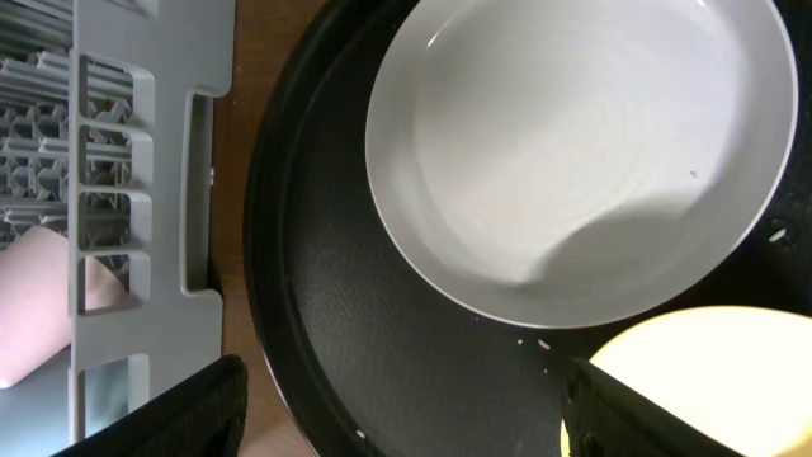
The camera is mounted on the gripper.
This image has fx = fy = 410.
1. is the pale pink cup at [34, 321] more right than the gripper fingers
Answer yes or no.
no
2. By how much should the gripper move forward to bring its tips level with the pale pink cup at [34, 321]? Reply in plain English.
Along the tool axis, the pale pink cup at [34, 321] sits beyond the tool tip by 0.142 meters.
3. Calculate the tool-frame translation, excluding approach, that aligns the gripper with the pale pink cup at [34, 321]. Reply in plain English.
The sideways and vertical offset from the gripper's axis to the pale pink cup at [34, 321] is 0.240 meters left and 0.095 meters down.
